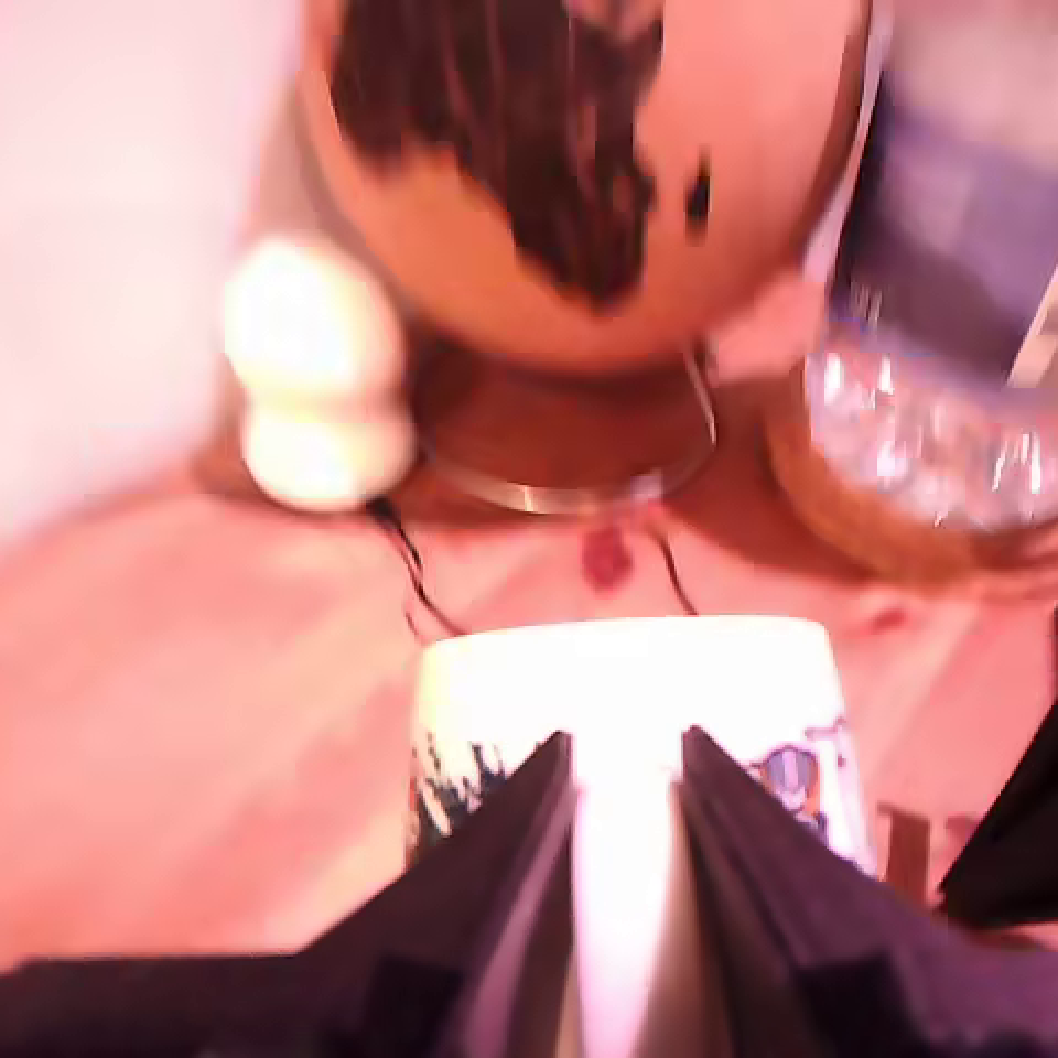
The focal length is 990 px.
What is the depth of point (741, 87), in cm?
34.1
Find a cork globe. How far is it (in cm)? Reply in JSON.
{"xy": [574, 177], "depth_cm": 34.4}
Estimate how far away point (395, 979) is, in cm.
6.3
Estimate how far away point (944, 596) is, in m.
0.469
